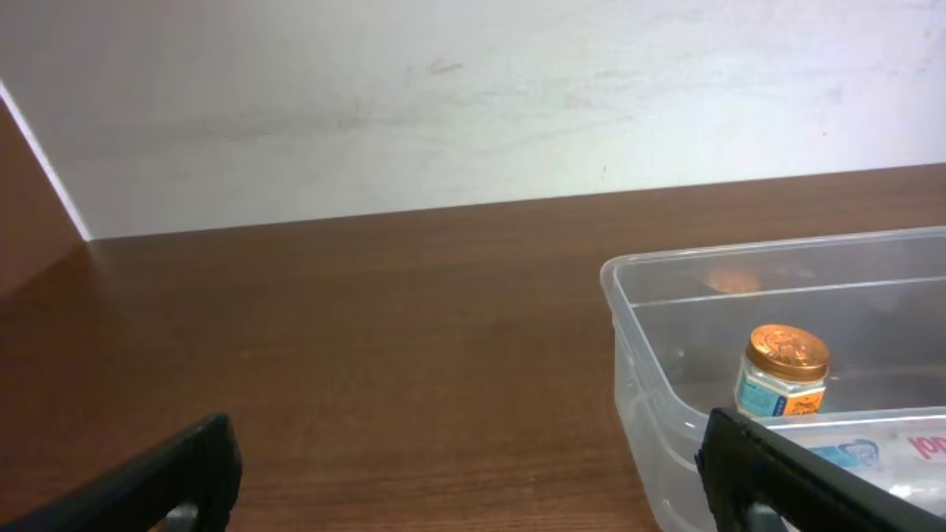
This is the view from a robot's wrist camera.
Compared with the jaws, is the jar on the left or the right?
Right

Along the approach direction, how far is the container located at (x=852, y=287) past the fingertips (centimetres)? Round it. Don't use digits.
Eighteen centimetres

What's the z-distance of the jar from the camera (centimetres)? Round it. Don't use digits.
Twenty-six centimetres

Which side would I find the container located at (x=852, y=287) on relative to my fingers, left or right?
Right

